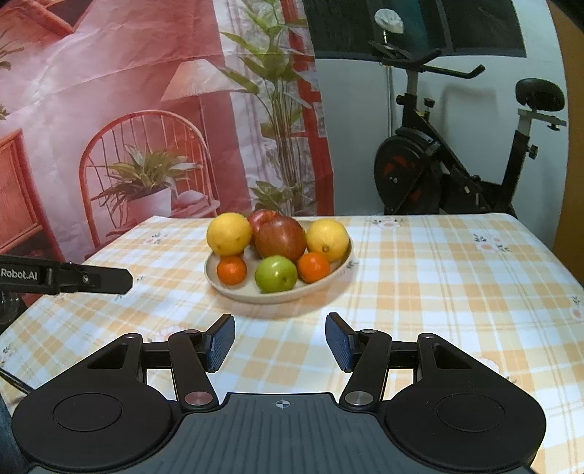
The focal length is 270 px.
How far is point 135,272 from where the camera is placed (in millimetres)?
436

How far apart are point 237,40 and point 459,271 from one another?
2.992 feet

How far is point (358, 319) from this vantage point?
0.259 meters

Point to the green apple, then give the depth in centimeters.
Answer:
[275,273], 28.9 centimeters

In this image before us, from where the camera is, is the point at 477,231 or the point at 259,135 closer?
the point at 477,231

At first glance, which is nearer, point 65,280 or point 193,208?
point 65,280

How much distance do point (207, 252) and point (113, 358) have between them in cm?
39.3

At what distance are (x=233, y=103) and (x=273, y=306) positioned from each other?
74.0 cm

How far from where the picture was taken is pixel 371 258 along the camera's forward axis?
13.88 inches

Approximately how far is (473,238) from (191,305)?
422mm

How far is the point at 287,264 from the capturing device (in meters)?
0.292

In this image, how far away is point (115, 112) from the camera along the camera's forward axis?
0.585 m

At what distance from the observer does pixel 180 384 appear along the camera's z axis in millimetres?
62

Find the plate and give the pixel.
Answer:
(237, 290)

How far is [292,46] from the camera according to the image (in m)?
0.798

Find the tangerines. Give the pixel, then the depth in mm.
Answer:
(313, 267), 305 mm

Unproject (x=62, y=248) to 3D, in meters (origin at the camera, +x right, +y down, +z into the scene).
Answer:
(-0.637, -0.020, 0.613)

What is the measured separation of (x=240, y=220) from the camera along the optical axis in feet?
1.125

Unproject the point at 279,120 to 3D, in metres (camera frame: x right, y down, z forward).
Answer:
(0.000, -0.481, 0.889)
